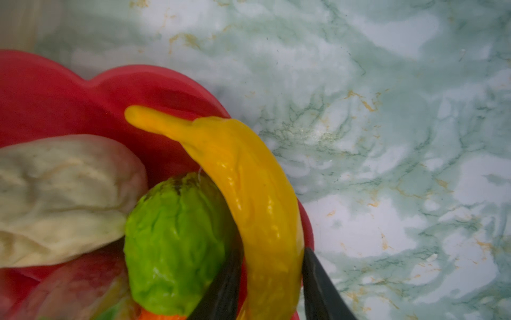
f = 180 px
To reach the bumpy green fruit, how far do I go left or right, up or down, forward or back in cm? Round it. left: 4 cm, up: 2 cm, back: 0 cm
